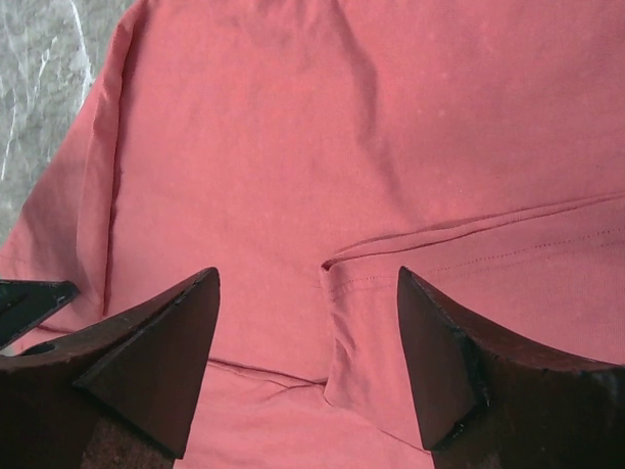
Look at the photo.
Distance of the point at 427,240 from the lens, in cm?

21.9 centimeters

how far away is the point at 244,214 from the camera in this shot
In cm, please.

27.3 centimeters

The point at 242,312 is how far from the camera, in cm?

29.4 centimeters

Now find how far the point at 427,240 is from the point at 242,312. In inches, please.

5.8 inches

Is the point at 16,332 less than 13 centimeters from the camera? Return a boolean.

false

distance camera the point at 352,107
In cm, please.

22.1 centimeters

